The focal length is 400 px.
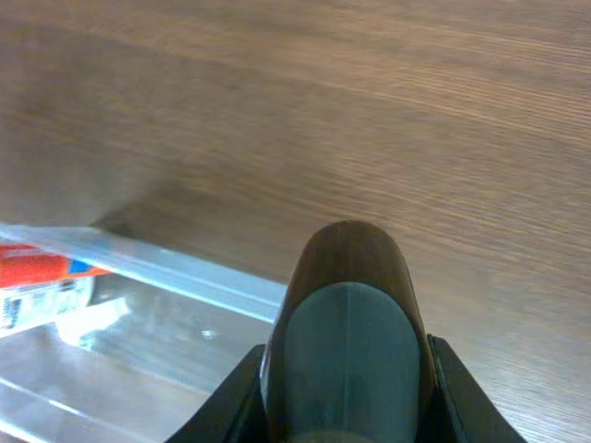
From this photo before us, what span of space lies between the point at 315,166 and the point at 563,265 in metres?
0.199

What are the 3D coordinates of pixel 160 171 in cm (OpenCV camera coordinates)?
(-11.5, -4.3, 35.5)

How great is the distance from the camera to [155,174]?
1.168 ft

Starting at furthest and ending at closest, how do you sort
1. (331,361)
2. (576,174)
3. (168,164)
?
(168,164) > (576,174) > (331,361)

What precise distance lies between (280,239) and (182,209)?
90 mm

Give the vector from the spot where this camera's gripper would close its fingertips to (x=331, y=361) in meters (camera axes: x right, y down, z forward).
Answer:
(-0.001, -0.011, -0.026)

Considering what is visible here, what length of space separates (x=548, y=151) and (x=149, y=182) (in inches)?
12.65

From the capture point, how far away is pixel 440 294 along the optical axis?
0.980ft

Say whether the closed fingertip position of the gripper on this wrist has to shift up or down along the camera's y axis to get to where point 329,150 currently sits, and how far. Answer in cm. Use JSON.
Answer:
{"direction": "up", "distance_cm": 9.1}

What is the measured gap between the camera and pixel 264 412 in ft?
0.232

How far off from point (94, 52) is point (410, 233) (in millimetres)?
318

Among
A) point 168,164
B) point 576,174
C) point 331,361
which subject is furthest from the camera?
point 168,164

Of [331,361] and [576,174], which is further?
[576,174]

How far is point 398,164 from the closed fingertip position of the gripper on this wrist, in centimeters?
23.4

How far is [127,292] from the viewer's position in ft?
1.205

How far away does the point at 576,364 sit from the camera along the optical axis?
27.5 cm

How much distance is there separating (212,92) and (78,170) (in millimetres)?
145

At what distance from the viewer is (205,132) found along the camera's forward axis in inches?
13.50

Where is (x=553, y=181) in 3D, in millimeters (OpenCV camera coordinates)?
(188, -29, 275)

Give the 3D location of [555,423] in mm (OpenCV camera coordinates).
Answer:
(194, 151, 281)

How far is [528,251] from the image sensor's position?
0.281 m

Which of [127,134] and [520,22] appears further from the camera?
[127,134]

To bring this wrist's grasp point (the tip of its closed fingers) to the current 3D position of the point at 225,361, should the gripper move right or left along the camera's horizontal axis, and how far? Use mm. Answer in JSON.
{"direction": "left", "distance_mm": 66}

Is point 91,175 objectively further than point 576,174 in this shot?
Yes

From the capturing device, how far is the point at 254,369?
0.081 m

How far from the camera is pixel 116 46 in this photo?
361 mm

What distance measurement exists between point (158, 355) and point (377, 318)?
336 mm
